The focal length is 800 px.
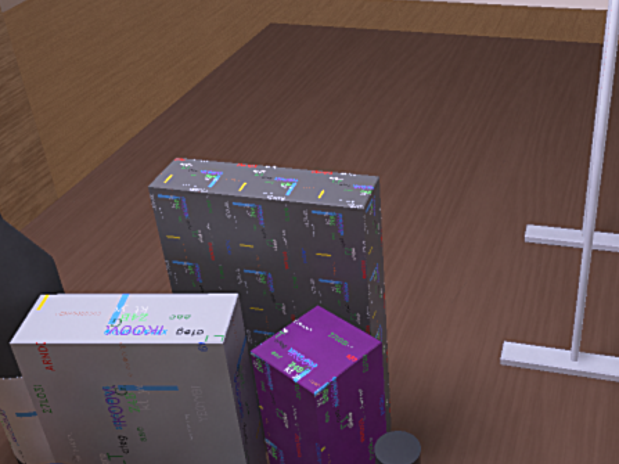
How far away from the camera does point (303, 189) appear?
65.1 cm

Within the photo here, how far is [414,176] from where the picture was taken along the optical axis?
4.158ft

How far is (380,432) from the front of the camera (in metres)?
0.674

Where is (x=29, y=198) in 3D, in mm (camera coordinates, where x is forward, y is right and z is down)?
(2484, -834, -101)

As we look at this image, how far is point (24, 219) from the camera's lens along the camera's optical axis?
247.4cm

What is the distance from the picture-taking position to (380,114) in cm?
147.1

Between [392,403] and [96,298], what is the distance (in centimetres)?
34.6

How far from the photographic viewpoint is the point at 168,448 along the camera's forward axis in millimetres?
697

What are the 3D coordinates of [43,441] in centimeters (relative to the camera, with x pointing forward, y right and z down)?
(76.8, -24.4, 19.4)

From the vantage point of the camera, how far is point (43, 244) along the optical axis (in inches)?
47.08

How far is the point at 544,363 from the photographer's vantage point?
0.873 metres
